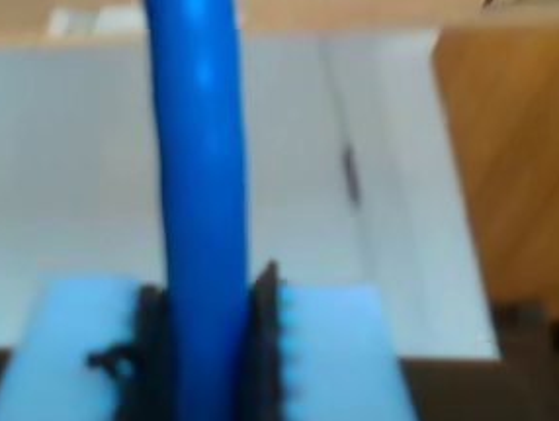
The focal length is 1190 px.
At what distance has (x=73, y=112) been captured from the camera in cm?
179.1

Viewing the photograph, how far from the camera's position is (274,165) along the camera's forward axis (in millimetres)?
1817

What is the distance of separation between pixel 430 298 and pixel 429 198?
6.74 inches

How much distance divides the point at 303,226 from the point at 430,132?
29.2 centimetres

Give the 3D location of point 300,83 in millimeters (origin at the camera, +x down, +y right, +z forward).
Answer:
(-199, 32, 1901)

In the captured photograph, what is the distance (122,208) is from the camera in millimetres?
1732

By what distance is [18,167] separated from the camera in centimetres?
172.8

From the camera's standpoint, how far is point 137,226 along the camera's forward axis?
5.655ft

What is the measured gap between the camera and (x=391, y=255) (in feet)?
5.901

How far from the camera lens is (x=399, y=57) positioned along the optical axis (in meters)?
1.981

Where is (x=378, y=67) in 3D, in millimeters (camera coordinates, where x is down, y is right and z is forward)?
(-230, 159, 1960)

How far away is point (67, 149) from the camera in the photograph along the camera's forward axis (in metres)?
1.760

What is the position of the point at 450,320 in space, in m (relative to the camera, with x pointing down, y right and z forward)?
(0.163, 0.255, 1.774)

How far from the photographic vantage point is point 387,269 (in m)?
1.785
